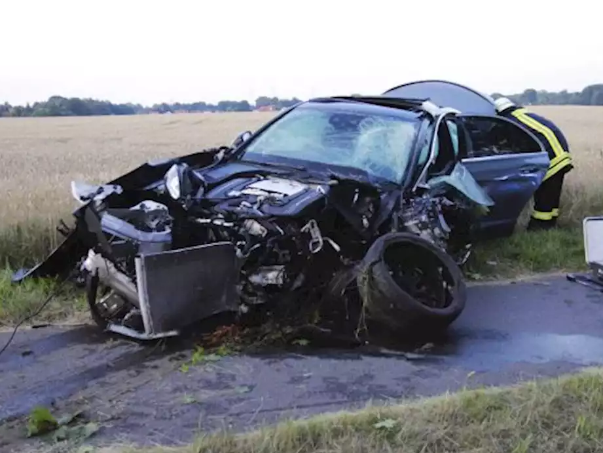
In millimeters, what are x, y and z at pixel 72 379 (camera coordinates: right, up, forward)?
(-1312, -878, 4563)

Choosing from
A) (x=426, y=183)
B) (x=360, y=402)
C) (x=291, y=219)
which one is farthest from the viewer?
(x=426, y=183)

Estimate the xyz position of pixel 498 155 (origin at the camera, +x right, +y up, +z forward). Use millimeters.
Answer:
(1904, 683, 7520)

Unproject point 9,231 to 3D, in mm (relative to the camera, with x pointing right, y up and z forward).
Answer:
(-2437, -38, 6677)

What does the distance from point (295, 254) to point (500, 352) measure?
151cm

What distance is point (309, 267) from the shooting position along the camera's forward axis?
5.37m

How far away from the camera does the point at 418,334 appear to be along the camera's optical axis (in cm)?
534

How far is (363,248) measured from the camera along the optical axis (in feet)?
18.7

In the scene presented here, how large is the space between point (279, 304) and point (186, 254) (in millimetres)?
817

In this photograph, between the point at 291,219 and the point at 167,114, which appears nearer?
the point at 291,219

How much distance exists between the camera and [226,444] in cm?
335

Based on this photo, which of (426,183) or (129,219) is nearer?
(129,219)

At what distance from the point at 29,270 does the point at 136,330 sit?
1447 mm

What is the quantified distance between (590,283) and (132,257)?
4243 millimetres

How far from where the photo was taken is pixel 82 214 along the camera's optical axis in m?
5.33

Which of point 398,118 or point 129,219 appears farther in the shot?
point 398,118

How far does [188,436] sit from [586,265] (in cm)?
518

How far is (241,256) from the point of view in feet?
16.8

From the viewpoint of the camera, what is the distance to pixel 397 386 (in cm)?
447

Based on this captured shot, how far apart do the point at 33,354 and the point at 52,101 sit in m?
35.3

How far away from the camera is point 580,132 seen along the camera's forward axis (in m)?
24.4

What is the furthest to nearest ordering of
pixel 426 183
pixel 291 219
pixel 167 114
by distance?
pixel 167 114
pixel 426 183
pixel 291 219

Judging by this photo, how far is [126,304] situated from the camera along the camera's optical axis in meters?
5.25
